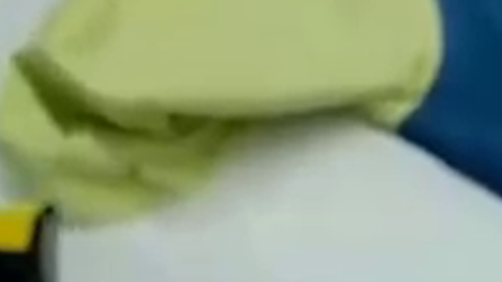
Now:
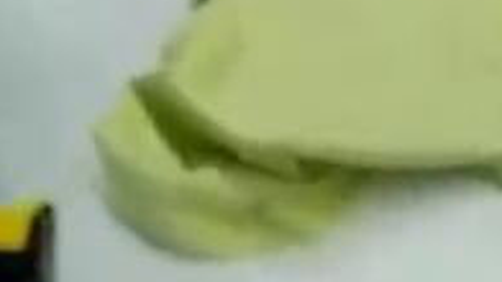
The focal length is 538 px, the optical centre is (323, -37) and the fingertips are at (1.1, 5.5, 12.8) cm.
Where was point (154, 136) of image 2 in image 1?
[39, 111]
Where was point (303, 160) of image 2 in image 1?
[175, 116]
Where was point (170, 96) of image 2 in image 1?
[46, 70]
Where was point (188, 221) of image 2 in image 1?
[70, 188]
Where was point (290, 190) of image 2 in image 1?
[162, 148]
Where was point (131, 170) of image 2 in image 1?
[15, 146]
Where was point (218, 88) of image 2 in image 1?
[93, 57]
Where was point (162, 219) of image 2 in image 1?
[47, 189]
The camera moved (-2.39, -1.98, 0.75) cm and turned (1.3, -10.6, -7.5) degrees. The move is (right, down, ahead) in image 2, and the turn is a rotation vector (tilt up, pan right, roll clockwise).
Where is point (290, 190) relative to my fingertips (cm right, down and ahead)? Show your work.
Match in image 1: (162, 148)
Lens distortion: too large to triangulate
Estimated depth ~ 24.1 cm
Right of the camera ~ -1.6 cm
Down from the camera ~ 10.9 cm
From the fingertips = (right, down, depth) - fingertips = (-1.6, 10.9, 24.1) - (1.1, 5.5, 12.8) = (-2.7, 5.4, 11.3) cm
Between the fingers? no
